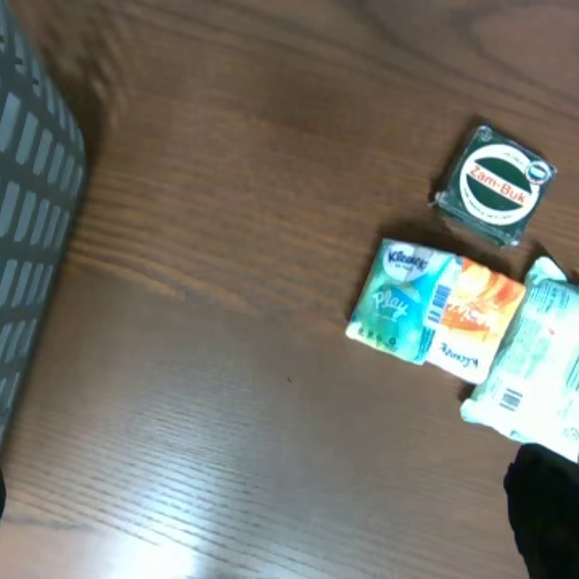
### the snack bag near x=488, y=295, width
4 cm

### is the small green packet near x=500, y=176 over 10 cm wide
no

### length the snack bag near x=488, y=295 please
7 cm

